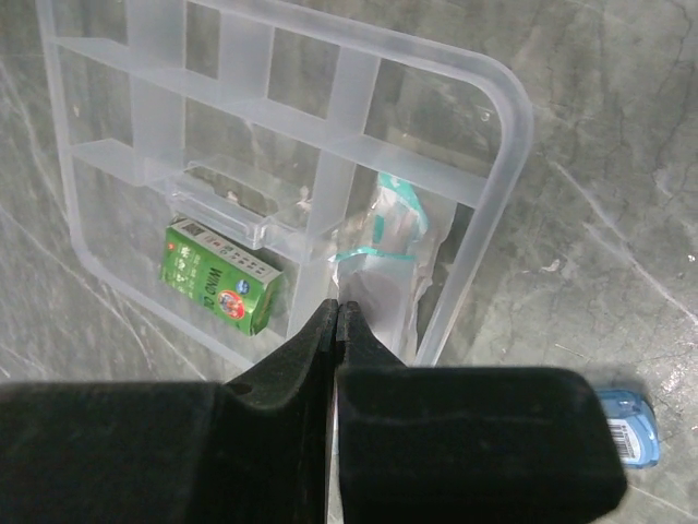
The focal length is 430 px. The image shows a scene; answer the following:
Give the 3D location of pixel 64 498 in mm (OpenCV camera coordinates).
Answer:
(-19, 16, 28)

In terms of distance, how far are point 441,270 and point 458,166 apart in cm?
4.0

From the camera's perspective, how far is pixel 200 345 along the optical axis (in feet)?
0.863

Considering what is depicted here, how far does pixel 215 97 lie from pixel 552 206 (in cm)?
14.2

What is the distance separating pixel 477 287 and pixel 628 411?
2.47 inches

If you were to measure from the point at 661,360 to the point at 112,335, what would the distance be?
33.0cm

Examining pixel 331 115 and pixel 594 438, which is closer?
pixel 594 438

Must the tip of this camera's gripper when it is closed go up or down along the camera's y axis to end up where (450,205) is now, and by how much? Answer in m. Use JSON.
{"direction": "up", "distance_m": 0.035}

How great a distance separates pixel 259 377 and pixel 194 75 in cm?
15.3

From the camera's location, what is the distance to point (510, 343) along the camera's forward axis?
0.162 metres

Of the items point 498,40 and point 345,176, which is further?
point 345,176

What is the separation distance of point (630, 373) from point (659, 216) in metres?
0.056

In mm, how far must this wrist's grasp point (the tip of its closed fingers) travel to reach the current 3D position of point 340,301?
5

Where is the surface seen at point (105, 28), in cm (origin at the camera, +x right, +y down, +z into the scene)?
(-11.9, -10.9, 20.1)

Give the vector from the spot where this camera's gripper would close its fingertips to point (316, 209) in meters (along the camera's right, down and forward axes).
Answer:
(-0.013, -0.036, 0.017)

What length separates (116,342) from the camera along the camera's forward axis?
1.029 feet

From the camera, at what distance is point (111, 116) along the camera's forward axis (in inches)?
8.73

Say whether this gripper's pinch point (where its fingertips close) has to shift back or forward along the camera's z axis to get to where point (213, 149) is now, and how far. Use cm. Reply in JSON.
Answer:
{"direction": "forward", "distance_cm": 4.7}

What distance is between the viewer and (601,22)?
0.114 metres

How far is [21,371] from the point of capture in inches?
17.16

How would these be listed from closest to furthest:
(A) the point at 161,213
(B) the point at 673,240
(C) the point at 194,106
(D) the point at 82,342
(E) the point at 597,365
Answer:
(B) the point at 673,240, (E) the point at 597,365, (C) the point at 194,106, (A) the point at 161,213, (D) the point at 82,342

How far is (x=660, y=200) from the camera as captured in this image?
0.403 ft

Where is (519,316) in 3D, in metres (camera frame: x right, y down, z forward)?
(0.059, 0.021, 0.157)

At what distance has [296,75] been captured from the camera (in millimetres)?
163

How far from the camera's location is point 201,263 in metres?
0.196

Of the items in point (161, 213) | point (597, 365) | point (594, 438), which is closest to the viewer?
point (594, 438)
